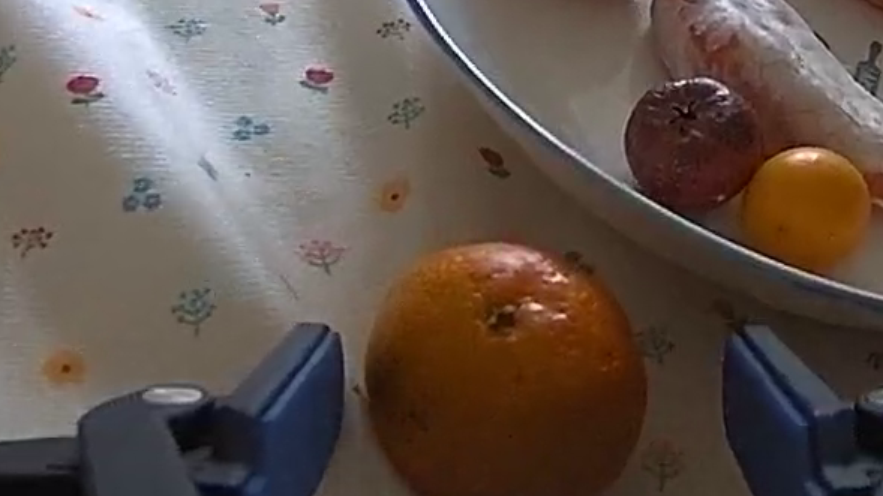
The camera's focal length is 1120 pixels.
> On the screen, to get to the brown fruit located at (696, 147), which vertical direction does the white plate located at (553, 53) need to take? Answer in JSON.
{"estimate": "down"}
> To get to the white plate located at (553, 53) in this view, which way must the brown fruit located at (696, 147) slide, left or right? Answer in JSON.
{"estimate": "left"}
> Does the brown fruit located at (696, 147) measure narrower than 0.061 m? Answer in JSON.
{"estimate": true}
